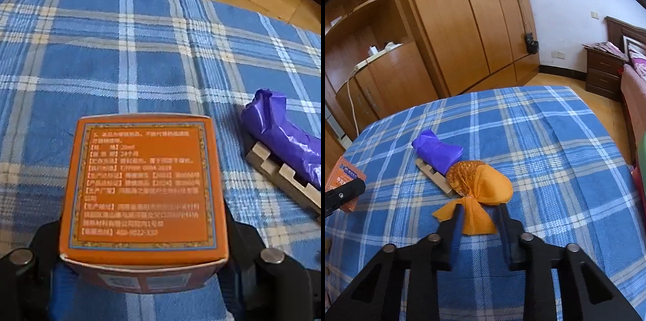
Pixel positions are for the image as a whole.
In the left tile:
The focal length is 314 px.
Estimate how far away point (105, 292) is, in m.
0.13
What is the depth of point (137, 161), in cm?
8.9
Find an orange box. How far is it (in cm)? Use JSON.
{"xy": [146, 187], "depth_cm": 8.4}
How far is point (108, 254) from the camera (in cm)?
7.4
